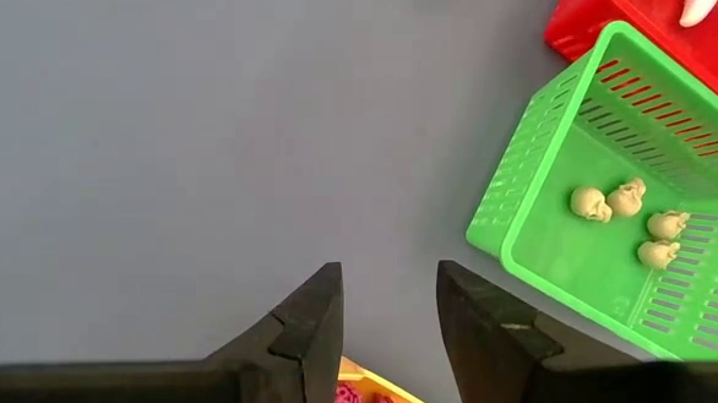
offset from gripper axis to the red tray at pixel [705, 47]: 204 millimetres right / 71 millimetres up
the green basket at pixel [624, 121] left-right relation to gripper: right
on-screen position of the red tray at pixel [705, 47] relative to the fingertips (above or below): above
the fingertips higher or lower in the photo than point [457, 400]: higher
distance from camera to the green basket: 203 millimetres
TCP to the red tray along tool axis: 166 millimetres
